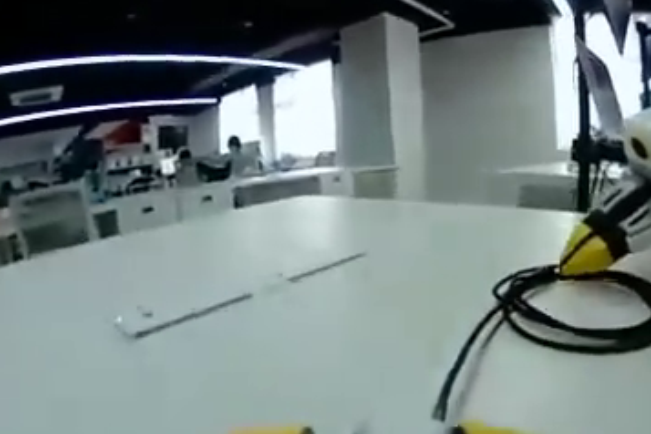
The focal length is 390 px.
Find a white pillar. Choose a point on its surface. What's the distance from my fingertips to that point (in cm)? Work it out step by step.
Where the fingertips would meet: pixel (370, 398), depth ≈ 12.4 cm
White pillar: pixel (380, 73), depth ≈ 419.7 cm
Ahead = object depth - fingertip depth = 419.7 - 12.4 = 407.3 cm
Right of the fingertips ≈ 2.8 cm
Down from the fingertips ≈ -213.0 cm
Straight-line distance = √(ahead² + right² + down²) = √(407.3² + 2.8² + (-213.0)²) = 459.6 cm
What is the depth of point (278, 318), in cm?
30.9
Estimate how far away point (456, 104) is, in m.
4.981
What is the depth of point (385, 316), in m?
0.304
